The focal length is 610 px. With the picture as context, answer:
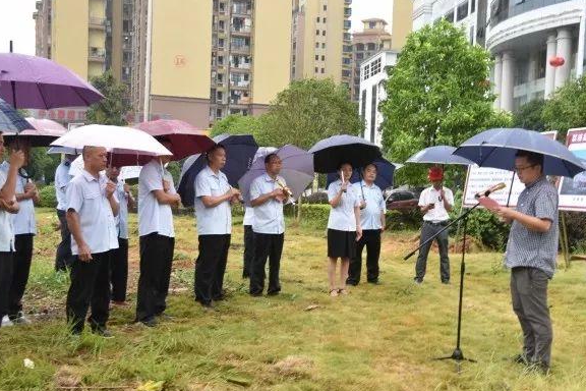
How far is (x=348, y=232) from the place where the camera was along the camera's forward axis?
24.1 ft

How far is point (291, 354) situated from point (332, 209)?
9.50ft

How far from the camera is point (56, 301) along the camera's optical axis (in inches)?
269

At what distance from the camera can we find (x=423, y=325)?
6.07 m

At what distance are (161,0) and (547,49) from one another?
31.4 meters

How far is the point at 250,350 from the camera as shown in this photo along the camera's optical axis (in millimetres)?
4936

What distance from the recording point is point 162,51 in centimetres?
5257

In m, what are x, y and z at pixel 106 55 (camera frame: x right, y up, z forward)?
(-19.51, 14.62, 64.06)

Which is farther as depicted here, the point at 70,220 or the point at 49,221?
the point at 49,221

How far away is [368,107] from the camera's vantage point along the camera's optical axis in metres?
72.5

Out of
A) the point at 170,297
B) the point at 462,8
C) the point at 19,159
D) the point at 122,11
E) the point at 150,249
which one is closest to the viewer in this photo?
the point at 19,159

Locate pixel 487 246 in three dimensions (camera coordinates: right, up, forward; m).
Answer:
(4.03, -1.06, 12.55)

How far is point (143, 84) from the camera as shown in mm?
56055

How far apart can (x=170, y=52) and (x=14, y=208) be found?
51431mm

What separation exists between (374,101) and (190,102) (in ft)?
79.4

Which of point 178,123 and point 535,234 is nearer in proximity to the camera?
point 535,234

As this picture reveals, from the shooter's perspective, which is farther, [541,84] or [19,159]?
[541,84]

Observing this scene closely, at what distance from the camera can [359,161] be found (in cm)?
787

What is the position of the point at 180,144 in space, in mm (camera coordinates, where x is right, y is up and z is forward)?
(-1114, 509, 6060)

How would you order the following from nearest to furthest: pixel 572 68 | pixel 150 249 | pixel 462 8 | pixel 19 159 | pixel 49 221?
pixel 19 159
pixel 150 249
pixel 49 221
pixel 572 68
pixel 462 8

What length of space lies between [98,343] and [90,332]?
23 centimetres

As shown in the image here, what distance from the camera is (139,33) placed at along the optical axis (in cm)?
5861

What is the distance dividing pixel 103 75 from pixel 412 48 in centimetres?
2459
